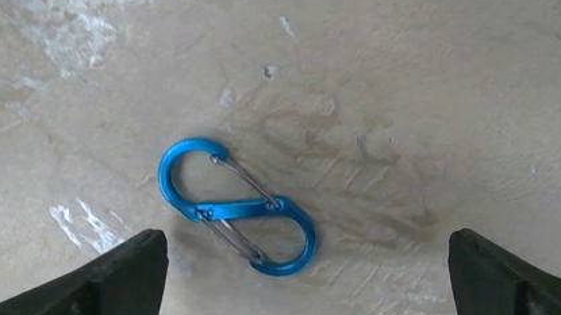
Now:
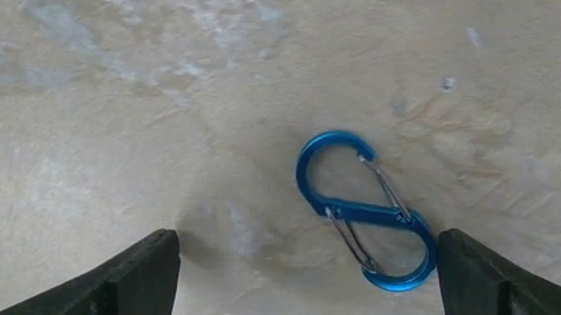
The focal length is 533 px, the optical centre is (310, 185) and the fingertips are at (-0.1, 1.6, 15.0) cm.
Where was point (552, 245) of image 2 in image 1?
[397, 217]
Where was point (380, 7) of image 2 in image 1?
[194, 6]
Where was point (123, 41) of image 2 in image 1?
out of view
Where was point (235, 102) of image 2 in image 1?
[74, 108]
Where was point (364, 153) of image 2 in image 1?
[218, 155]
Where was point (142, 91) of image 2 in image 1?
out of view
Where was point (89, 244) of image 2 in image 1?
out of view
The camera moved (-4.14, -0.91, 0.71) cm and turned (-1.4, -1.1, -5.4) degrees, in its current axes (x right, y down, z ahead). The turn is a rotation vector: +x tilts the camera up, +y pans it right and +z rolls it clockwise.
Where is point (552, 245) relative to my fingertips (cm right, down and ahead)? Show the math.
Match in image 1: (397, 217)
Lens distortion: small
Without the rotation = (397, 217) rotated by (1.4, 1.1, 5.4) degrees = (405, 213)
Disparity in x = 405 − 552 = -147 px
Pixels from centre = 405 − 310 = 95 px
Depth = (focal length × move right − pixels from centre × move ahead) / disparity = (533 × (-4.14) − 95 × 0.71) / (-147) = (-2206.62 − 67.45) / (-147) = -2274.07 / (-147) = 15.5 cm
Right of the camera = (x − centre x) × depth / focal length = (552 − 310) × 15.5 / 533 = 7.0 cm
Down from the camera = (y − centre y) × depth / focal length = (245 − 185) × 15.5 / 533 = 1.7 cm
Offset = (right, down, depth) − fingertips = (7.0, 1.7, 15.5) − (-0.1, 1.6, 15.0) = (7.1, 0.1, 0.5) cm
Would the fingertips close on that exact spot? no
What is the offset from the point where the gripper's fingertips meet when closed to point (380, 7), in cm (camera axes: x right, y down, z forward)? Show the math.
Match in image 1: (194, 6)
Lens distortion: small
Without the rotation = (194, 6) rotated by (1.4, 1.1, 5.4) degrees = (222, -18)
Disparity in x = 222 − 380 = -158 px
Pixels from centre = 222 − 310 = -88 px
Depth = (focal length × move right − pixels from centre × move ahead) / disparity = (533 × (-4.14) − (-88) × 0.71) / (-158) = (-2206.62 − (-62.48)) / (-158) = -2144.14 / (-158) = 13.6 cm
Right of the camera = (x − centre x) × depth / focal length = (380 − 310) × 13.6 / 533 = 1.8 cm
Down from the camera = (y − centre y) × depth / focal length = (7 − 185) × 13.6 / 533 = -4.5 cm
Offset = (right, down, depth) − fingertips = (1.8, -4.5, 13.6) − (-0.1, 1.6, 15.0) = (1.9, -6.1, -1.4) cm
Would the fingertips close on that exact spot? no
